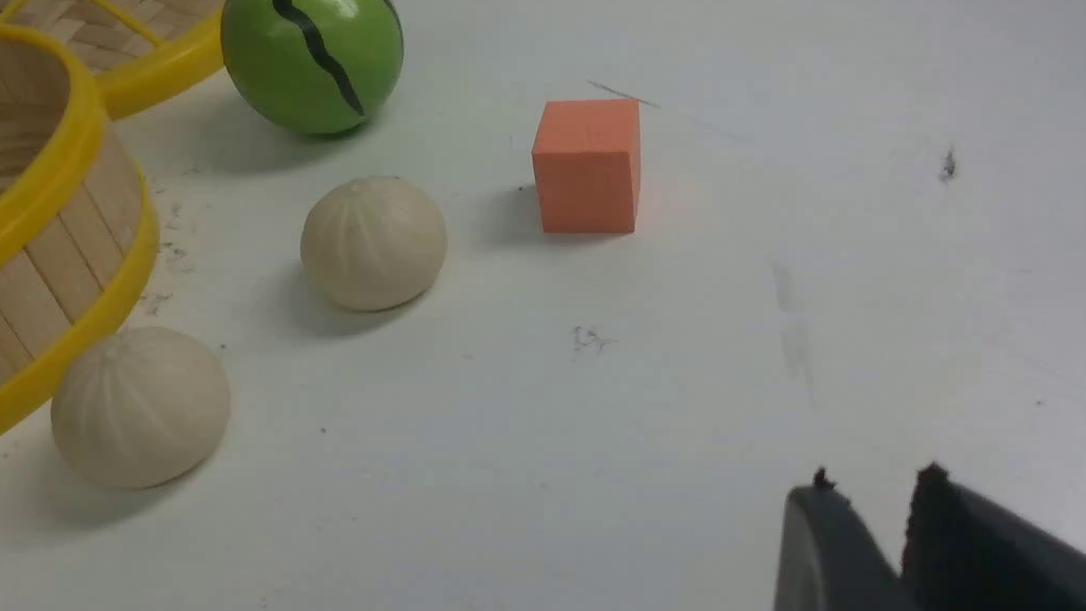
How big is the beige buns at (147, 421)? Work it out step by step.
Physical size ≈ 4.7 cm
Opposite edges: (105, 338), (176, 478)
Size in the image = sqrt((176 - 105)^2 + (478 - 338)^2) = 157 px
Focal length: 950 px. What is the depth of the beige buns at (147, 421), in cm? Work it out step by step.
Distance from the camera = focal length * physical size / size in the image = 950 * 4.7 / 157 = 28.4 cm
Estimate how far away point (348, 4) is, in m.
0.384
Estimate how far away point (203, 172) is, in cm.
42.5
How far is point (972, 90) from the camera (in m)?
0.374
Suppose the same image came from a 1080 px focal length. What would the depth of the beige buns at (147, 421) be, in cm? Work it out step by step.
Distance from the camera = focal length * physical size / size in the image = 1080 * 4.7 / 157 = 32.3 cm
